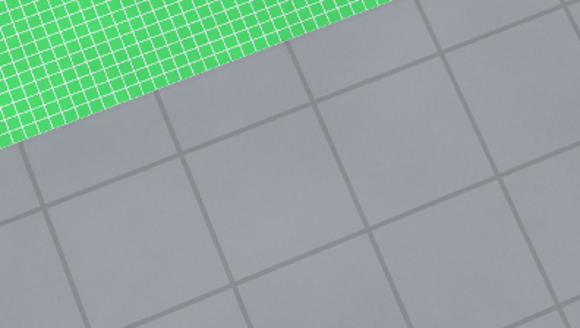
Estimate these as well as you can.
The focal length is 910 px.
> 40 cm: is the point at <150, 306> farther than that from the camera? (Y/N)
N
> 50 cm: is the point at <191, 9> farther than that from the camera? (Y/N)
Y
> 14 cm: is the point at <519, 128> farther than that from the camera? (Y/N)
Y
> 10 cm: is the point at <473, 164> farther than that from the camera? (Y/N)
Y
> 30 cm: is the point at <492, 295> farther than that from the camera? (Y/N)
N
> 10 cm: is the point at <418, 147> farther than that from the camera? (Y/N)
Y
